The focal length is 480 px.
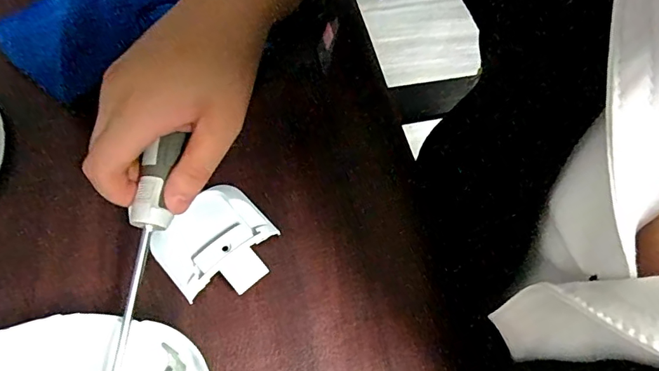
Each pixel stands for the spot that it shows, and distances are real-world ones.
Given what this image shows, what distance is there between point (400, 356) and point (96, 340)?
17.9 centimetres

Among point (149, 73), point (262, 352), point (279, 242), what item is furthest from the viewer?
point (279, 242)

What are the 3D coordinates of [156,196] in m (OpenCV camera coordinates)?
(-0.095, 0.006, 0.261)

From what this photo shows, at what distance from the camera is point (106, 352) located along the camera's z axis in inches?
10.30

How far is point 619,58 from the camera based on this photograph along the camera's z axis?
13.6 centimetres

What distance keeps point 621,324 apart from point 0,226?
0.37m

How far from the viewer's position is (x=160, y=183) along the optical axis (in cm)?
26.4

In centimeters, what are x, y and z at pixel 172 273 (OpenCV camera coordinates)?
(-10.4, 5.8, 31.4)

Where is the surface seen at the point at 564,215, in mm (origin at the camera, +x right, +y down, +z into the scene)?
(88, 11, 179)

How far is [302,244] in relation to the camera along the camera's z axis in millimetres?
336

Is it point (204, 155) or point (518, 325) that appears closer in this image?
point (518, 325)

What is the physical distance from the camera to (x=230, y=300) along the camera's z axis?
0.31m

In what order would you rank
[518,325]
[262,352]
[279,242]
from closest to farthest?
[518,325], [262,352], [279,242]

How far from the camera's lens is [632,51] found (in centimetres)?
13.5

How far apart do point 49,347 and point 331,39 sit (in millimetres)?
270

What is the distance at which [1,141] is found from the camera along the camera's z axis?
36.4 cm

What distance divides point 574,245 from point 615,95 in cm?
6.2

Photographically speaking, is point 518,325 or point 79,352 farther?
point 79,352

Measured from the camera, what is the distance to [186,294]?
309 mm

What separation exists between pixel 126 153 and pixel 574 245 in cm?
20.9

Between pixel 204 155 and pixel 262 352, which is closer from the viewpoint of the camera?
pixel 204 155

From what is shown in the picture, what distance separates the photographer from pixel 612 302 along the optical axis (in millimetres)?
147

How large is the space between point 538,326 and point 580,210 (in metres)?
0.06
